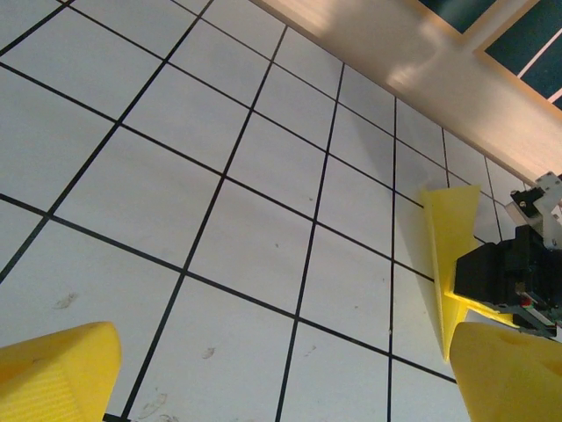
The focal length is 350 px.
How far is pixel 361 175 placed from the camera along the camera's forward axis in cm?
41.4

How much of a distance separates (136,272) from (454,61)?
52.5cm

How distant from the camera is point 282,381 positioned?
25.6cm

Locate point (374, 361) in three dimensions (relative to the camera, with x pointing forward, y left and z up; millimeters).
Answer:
(302, -83, -130)

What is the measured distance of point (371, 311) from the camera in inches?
12.86

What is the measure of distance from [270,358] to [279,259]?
0.082 metres

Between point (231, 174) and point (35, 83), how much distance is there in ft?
0.564

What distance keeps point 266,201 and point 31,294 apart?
193mm

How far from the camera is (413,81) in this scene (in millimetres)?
548

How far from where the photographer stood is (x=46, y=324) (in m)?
0.206

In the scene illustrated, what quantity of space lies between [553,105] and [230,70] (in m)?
0.506

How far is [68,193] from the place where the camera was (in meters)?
0.247

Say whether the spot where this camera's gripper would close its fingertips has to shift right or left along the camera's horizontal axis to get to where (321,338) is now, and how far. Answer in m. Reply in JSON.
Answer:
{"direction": "right", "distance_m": 0.034}

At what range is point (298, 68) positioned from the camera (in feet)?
1.498

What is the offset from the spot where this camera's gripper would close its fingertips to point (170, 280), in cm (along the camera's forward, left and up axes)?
(16.0, 8.1, -1.5)

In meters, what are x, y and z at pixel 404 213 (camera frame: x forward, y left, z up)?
(0.418, -0.151, 0.000)

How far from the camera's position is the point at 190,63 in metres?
0.368

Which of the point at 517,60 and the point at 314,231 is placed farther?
the point at 517,60

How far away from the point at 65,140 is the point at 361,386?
0.306 metres

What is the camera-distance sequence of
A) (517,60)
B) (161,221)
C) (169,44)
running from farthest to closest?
(517,60)
(169,44)
(161,221)

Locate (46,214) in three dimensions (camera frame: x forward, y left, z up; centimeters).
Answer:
(23.4, 15.9, -0.1)

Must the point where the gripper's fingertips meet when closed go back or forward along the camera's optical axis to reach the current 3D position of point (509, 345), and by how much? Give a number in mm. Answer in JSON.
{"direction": "back", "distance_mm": 17}

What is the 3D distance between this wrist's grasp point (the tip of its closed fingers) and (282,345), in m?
0.189

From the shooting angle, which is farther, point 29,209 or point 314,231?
point 314,231

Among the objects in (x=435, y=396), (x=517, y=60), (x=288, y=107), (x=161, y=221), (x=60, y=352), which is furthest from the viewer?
(x=517, y=60)

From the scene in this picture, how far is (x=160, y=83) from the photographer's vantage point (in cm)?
33.5

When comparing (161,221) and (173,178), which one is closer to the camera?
(161,221)
